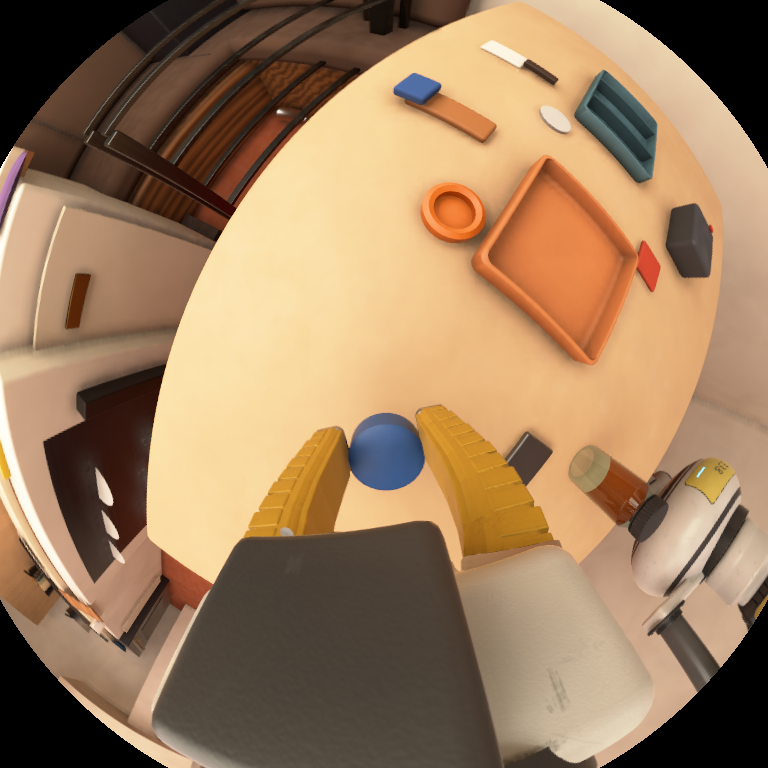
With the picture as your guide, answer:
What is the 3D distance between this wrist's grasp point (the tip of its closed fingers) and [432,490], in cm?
12.1

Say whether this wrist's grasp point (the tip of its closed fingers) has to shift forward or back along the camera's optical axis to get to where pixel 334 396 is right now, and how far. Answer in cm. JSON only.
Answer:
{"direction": "forward", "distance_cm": 5.9}

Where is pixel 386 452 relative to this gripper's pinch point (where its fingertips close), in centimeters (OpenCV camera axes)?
(0.2, 0.6, -1.0)

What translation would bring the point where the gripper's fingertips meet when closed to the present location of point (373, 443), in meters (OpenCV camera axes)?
(-0.006, 0.000, -0.011)

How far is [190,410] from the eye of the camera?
0.23m

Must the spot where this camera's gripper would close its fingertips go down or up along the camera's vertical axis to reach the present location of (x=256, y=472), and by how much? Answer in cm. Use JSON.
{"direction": "down", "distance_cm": 5.6}

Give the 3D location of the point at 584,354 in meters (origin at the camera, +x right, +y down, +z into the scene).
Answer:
(0.179, -0.026, 0.189)

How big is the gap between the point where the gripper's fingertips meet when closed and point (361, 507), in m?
0.13

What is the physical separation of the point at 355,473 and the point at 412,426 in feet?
0.15

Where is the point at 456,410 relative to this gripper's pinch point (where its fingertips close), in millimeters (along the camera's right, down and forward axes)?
(65, -12, 64)

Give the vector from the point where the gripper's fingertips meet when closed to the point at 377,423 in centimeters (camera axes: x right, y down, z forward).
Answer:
(-0.3, -1.2, -0.9)

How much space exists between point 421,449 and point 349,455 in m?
0.04

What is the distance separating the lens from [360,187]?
0.597 feet

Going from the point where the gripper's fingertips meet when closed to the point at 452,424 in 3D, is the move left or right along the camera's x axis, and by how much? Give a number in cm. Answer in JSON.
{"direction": "right", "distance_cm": 3.5}

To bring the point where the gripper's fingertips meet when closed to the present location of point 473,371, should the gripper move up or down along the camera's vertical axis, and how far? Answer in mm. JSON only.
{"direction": "up", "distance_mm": 46}

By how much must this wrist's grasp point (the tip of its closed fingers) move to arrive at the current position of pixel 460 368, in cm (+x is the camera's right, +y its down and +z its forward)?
(6.6, -4.9, 5.5)

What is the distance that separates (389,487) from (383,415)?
4.7 cm

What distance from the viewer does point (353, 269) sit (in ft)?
0.66

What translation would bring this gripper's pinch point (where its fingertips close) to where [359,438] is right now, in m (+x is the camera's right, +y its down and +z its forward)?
(-0.014, -0.003, -0.011)

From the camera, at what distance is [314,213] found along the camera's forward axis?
0.19 meters
